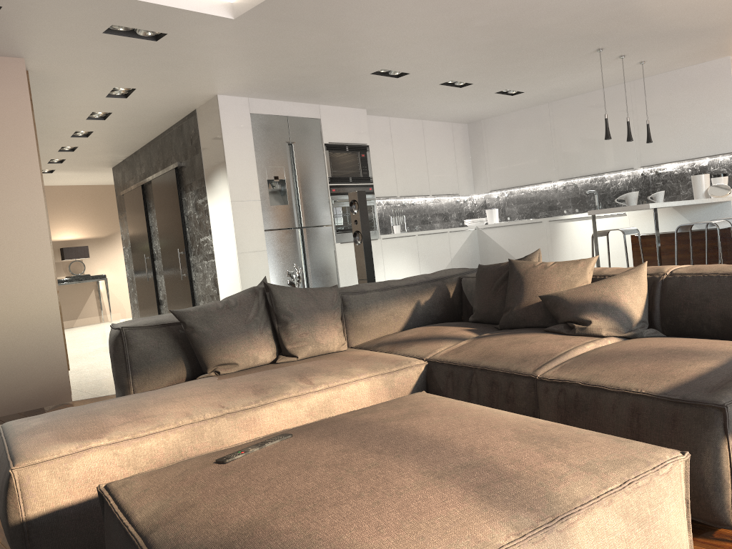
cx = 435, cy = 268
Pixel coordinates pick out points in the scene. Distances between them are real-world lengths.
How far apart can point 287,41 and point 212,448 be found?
11.4 feet

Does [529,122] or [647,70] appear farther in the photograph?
[529,122]

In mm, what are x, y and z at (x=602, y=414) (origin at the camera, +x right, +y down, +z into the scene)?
(535, 468, 2017)

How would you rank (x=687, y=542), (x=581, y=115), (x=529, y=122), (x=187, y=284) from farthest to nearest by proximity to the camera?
1. (x=529, y=122)
2. (x=581, y=115)
3. (x=187, y=284)
4. (x=687, y=542)

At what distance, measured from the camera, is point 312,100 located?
265 inches

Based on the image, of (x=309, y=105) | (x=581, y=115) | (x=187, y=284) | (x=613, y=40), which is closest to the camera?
(x=613, y=40)

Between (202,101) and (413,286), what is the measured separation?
3.82 m

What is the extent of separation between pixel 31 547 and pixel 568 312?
2.08m

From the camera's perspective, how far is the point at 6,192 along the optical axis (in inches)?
174

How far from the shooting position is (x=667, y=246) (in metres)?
7.06

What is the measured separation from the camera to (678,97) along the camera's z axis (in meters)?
7.14

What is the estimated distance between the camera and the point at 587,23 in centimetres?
510

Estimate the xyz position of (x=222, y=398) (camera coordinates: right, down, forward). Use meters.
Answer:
(-0.79, 0.49, 2.35)

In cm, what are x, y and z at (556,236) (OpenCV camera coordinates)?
(155, -40, 801)

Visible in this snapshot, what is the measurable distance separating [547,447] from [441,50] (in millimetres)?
4571

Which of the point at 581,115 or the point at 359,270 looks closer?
the point at 359,270

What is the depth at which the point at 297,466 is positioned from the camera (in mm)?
1436

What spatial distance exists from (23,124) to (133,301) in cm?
569

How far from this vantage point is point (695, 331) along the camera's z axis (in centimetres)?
259

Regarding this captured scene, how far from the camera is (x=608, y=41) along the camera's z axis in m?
5.69

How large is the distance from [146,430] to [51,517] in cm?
35

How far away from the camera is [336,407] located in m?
2.49
